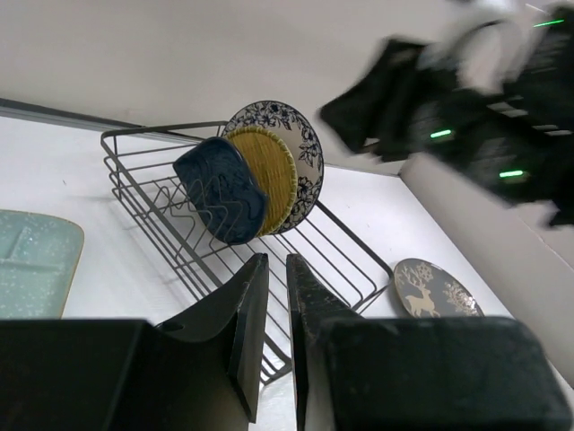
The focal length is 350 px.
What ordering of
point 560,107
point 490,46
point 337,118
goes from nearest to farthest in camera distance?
point 560,107 < point 337,118 < point 490,46

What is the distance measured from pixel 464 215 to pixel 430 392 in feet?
3.347

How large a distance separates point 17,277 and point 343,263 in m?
0.492

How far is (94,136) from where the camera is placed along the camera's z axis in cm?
62.8

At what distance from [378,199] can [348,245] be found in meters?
0.250

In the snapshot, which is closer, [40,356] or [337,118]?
[40,356]

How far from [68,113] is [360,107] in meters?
0.593

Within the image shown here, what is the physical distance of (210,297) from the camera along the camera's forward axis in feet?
0.313

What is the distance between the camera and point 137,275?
46.3 cm

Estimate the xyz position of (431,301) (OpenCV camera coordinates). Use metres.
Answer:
(0.280, 0.158, 0.687)

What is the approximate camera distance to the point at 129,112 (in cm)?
68.8

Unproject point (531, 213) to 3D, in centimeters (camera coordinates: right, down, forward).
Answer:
(55.5, -1.7, 79.7)

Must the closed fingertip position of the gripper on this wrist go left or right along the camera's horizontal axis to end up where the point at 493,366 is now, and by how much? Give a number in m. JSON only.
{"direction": "right", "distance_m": 0.024}

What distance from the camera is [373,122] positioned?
295 mm

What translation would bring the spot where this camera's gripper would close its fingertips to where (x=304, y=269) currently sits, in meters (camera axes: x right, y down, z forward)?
(0.011, 0.001, -0.029)

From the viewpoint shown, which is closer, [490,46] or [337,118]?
[337,118]

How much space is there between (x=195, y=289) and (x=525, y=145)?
0.412 m

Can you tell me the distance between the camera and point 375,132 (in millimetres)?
297

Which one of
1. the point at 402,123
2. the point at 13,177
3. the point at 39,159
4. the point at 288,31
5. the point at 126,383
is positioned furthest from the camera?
the point at 288,31

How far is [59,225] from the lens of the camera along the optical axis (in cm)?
43.4

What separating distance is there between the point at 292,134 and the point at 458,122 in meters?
0.319

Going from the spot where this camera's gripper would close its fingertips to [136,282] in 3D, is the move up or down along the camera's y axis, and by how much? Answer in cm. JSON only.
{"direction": "down", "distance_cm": 6.4}

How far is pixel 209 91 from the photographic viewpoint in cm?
71.7

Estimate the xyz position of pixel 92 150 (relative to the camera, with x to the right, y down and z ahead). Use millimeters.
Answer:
(-338, -121, 598)

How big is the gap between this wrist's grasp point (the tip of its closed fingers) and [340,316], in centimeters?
7.2

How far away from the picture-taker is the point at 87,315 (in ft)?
1.312

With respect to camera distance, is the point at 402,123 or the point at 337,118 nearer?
the point at 402,123
